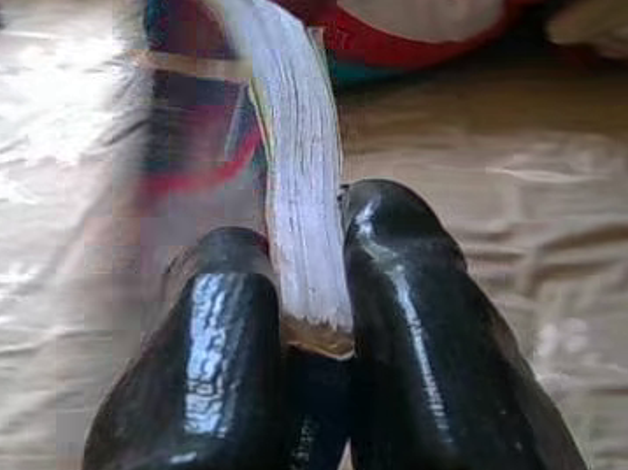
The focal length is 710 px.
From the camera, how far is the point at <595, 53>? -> 0.865 metres
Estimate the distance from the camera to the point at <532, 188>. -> 0.700 metres
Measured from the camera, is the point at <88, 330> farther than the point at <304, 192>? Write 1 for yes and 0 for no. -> 1
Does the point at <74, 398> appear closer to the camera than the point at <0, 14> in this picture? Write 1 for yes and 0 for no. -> 1
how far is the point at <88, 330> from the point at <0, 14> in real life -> 0.735 metres
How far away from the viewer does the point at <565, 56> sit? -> 0.869 metres
